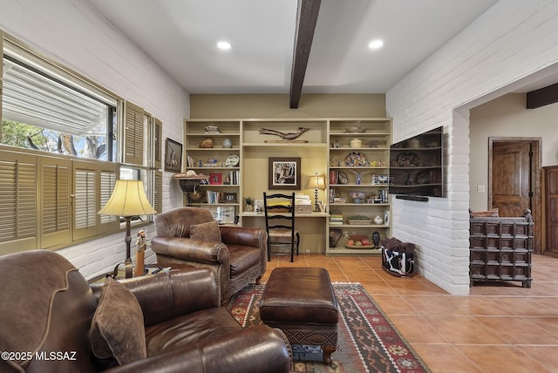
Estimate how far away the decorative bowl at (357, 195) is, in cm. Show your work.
Endpoints: (349, 195), (365, 195)
Actual size ~ 28.2 cm
Size in pixels = 365 - 349 = 16 px
Focal length ~ 260 px
Distance = focal length * actual size / size in pixels = 260 * 28.2 / 16 = 458.2 cm
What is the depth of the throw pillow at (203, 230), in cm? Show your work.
Endpoints: (189, 233), (220, 233)
Actual size ~ 33.5 cm
Size in pixels = 220 - 189 = 31 px
Distance = focal length * actual size / size in pixels = 260 * 33.5 / 31 = 281.0 cm
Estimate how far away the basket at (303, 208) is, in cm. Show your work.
Endpoints: (294, 208), (312, 208)
Actual size ~ 28.9 cm
Size in pixels = 312 - 294 = 18 px
Distance = focal length * actual size / size in pixels = 260 * 28.9 / 18 = 417.4 cm
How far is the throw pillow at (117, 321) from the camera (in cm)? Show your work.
Endpoints: (108, 277), (115, 366)
Actual size ~ 31.3 cm
Size in pixels = sqrt((115 - 108)**2 + (366 - 277)**2) = 89 px
Distance = focal length * actual size / size in pixels = 260 * 31.3 / 89 = 91.4 cm
